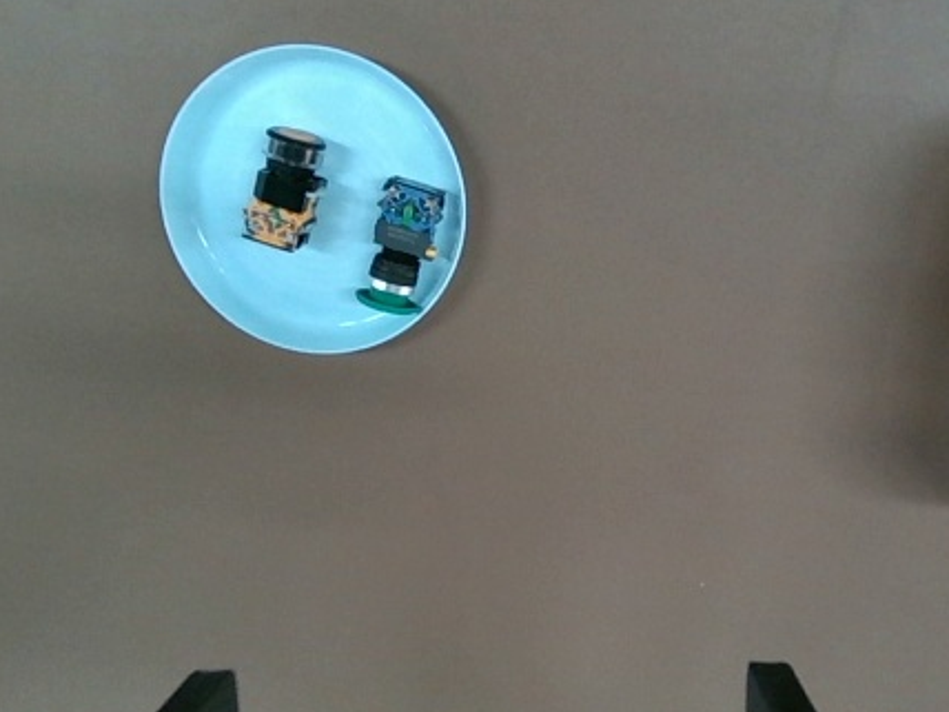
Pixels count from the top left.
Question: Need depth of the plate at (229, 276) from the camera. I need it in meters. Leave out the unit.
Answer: 0.543

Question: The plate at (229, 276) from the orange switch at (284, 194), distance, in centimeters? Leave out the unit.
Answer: 8.0

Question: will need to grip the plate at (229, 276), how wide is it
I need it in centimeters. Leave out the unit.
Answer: 18.5

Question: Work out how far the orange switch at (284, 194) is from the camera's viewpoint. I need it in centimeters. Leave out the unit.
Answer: 49.8

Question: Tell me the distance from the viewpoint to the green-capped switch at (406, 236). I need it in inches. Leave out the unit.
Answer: 19.8

